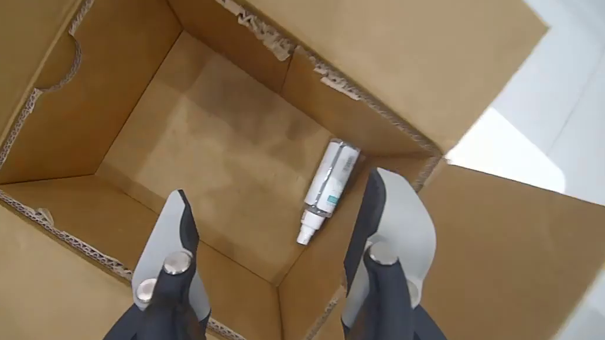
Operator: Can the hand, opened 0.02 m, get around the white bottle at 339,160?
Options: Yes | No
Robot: No
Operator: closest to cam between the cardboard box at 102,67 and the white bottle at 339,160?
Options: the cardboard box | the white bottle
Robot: the cardboard box
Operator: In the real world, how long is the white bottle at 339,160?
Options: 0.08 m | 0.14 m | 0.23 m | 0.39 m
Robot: 0.14 m
